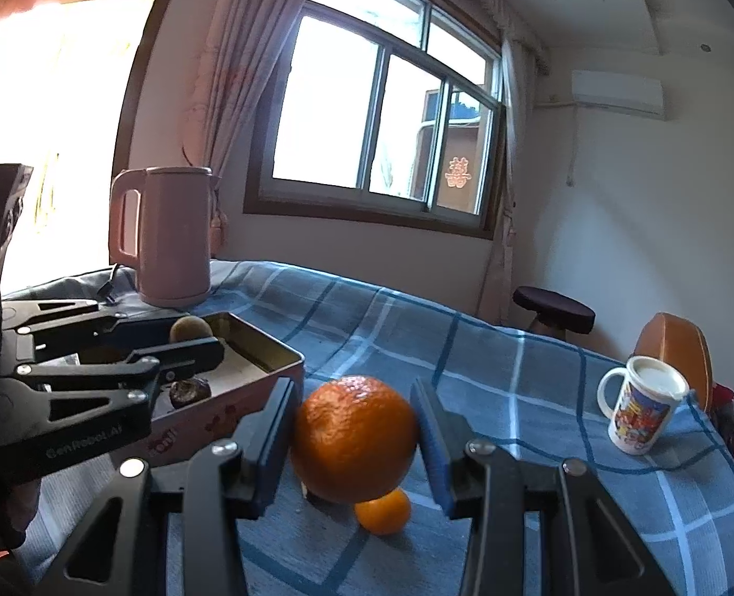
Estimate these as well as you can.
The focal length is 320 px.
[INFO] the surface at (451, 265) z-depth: 214.6 centimetres
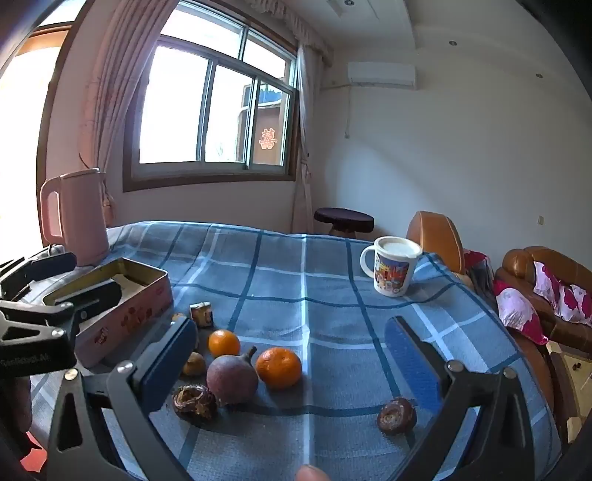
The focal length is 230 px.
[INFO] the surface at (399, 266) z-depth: 37.5 centimetres
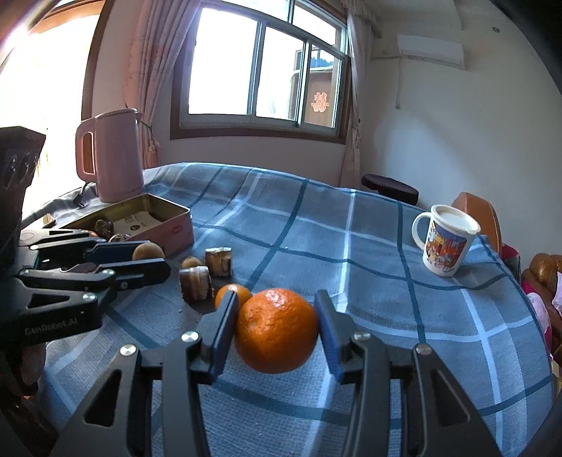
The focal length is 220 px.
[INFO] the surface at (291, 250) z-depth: 30.5 centimetres
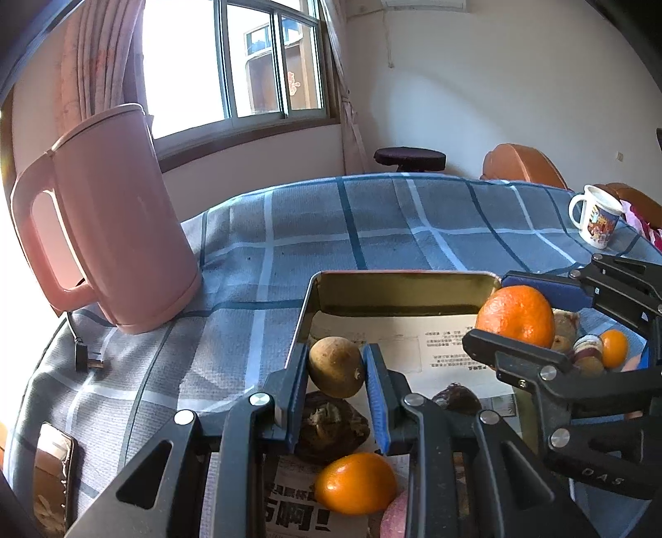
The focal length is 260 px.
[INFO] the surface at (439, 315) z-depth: 20.3 centimetres
